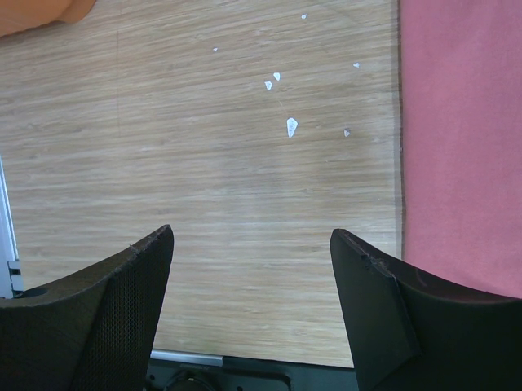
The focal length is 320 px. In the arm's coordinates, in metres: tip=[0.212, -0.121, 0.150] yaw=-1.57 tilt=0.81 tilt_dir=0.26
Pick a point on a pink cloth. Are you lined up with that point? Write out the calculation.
Pink cloth: at (461, 44)
Going straight down, the gripper lands at: (297, 202)
Offset right in the image: about 0.120 m
Offset up in the image: about 0.123 m
Image right, in the arm's axes = (cos(yaw), sin(yaw)) = (cos(-1.57), sin(-1.57)) = (0.001, -1.000)
Image up, in the arm's axes = (-sin(yaw), cos(yaw)) = (1.000, 0.001)
Move = offset right * image right + offset up * image up = 0.120 * (0.001, -1.000) + 0.123 * (1.000, 0.001) = (0.123, -0.120) m
Target = tip + move = (0.212, -0.121) + (0.123, -0.120) = (0.335, -0.241) m
Length of the move = sqrt(0.123^2 + (-0.120)^2) = 0.172 m
Lined up (within 0.02 m)? 0.172 >= 0.02, so no
